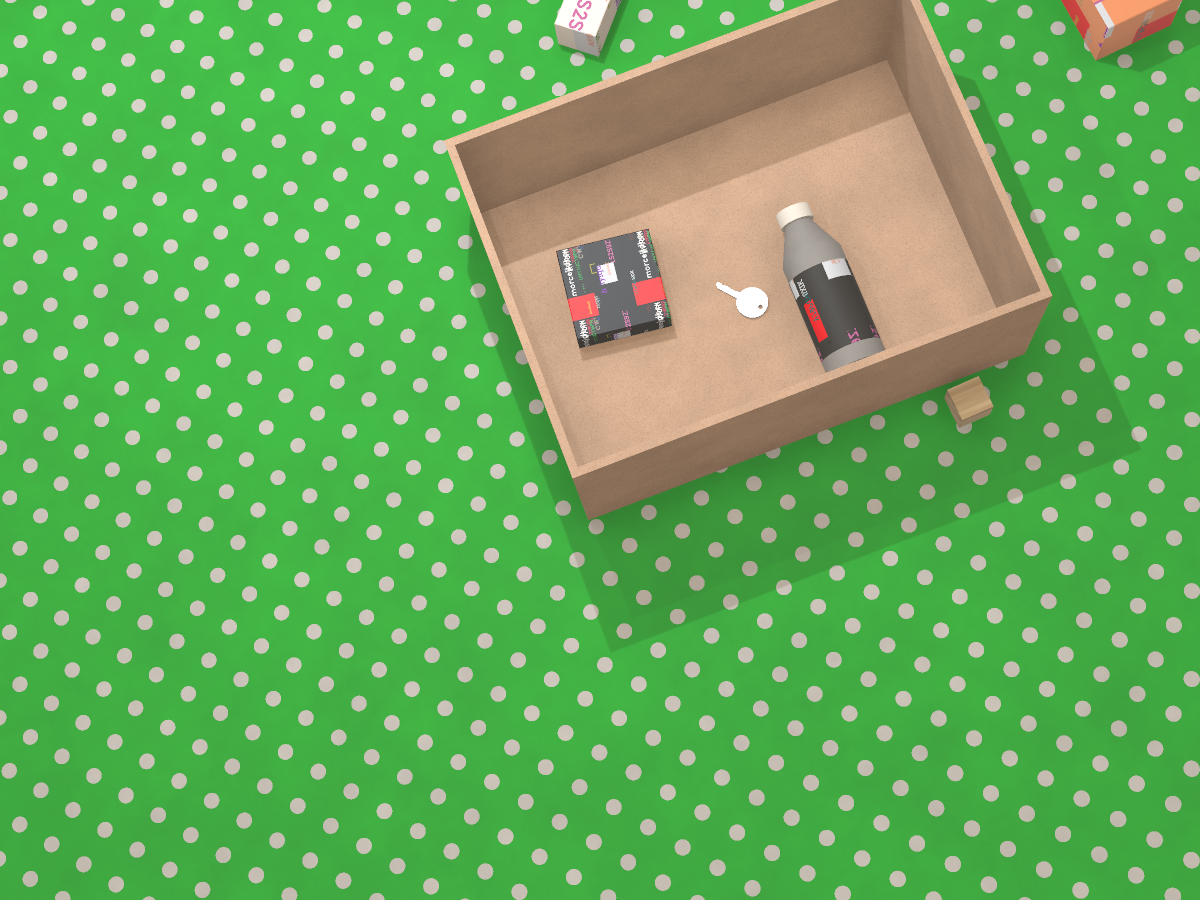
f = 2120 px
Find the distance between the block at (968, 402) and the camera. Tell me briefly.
Maybe 1.8 m.
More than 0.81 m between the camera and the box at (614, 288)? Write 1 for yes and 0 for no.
1
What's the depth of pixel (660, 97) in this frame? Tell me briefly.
1.8 m.
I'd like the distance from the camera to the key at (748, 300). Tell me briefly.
About 1.8 m from the camera.
